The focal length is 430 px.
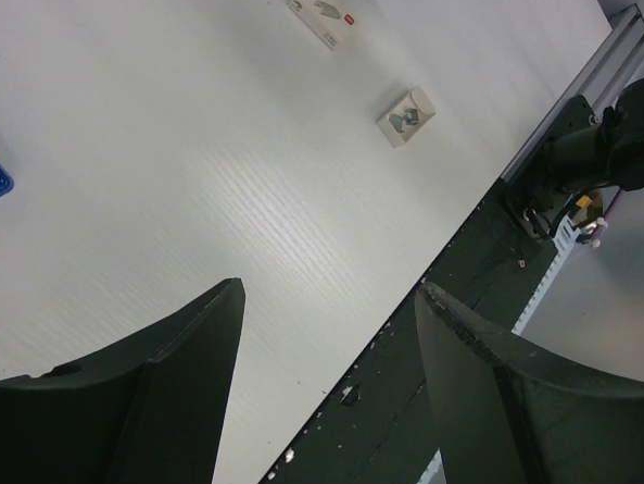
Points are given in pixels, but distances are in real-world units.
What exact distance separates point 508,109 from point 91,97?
402mm

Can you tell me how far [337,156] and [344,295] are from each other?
0.116m

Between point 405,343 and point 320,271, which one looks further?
point 405,343

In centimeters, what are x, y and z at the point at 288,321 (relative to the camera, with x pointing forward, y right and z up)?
(32.7, -2.6, -6.1)

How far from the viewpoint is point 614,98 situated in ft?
1.800

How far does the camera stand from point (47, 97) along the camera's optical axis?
0.869 ft

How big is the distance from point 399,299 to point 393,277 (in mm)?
20

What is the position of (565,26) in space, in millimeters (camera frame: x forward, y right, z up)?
(516, 301, 267)

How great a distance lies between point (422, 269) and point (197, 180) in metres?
0.212

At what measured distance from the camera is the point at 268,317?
321 mm

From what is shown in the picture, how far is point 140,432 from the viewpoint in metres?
0.073

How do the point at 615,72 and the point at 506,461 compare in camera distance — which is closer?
the point at 506,461

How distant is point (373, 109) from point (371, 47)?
5.8 cm

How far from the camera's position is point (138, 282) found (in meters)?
0.282

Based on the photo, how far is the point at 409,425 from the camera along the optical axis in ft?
1.198

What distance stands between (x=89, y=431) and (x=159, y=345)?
1.27 inches

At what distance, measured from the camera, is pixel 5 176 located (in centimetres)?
24.7

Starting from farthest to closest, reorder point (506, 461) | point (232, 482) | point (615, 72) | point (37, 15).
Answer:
point (615, 72) → point (232, 482) → point (37, 15) → point (506, 461)

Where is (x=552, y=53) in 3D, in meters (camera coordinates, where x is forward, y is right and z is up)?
(0.500, 0.276, 0.226)

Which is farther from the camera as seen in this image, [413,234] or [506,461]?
[413,234]

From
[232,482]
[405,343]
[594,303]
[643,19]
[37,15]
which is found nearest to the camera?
[37,15]

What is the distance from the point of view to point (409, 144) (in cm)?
39.2

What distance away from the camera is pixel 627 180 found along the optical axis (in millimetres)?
387
